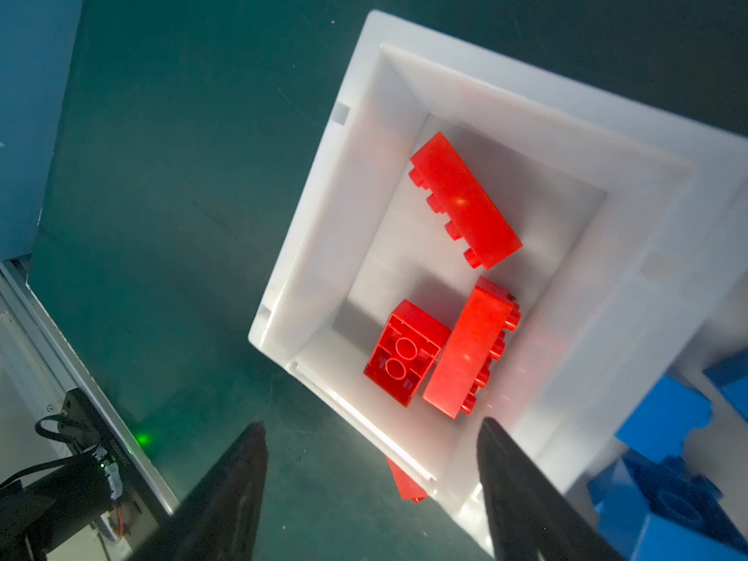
(1) From the camera's viewpoint, on which side of the red lego near (442,174) is the blue plastic brick near (672,410) located: left or right?
(1) right
(2) left
Solution: (1) right
(2) Which way would a fan aimed from the red lego near (442,174) at the blue plastic brick near (672,410) push the air, left or right as seen by the camera?
(1) right
(2) left
Solution: (1) right
